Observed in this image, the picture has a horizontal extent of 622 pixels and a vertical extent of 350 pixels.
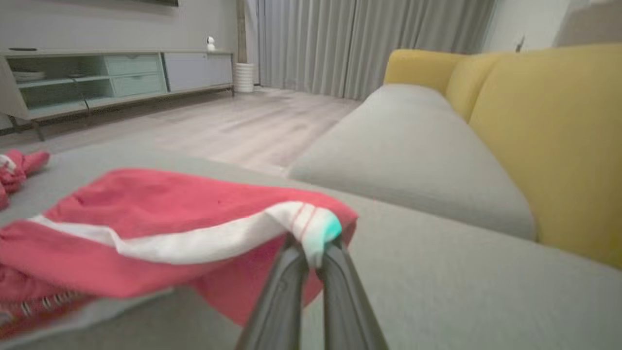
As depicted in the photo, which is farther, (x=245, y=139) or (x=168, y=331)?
(x=245, y=139)

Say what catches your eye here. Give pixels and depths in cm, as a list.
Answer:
- garment [160, 214]: 17.7 cm

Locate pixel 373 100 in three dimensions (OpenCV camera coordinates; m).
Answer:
(0.358, -0.540, 1.371)

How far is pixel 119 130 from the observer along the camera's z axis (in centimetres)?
164.5

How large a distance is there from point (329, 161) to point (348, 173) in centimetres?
6.0

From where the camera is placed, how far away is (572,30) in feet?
3.53

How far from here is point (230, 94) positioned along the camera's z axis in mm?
3053

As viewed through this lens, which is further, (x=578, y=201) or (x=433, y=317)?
(x=578, y=201)

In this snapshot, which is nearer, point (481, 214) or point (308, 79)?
point (481, 214)

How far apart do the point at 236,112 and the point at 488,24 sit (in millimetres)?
2899

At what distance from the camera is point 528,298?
0.23 metres

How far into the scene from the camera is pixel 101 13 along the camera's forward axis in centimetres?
171.0

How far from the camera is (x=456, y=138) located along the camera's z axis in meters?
0.80

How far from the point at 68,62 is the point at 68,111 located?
376 millimetres

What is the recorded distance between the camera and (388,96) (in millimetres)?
1521

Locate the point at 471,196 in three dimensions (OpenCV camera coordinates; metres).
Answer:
(0.329, 0.003, 0.489)

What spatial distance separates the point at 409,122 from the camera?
90.7cm

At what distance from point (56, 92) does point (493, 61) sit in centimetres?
263.2
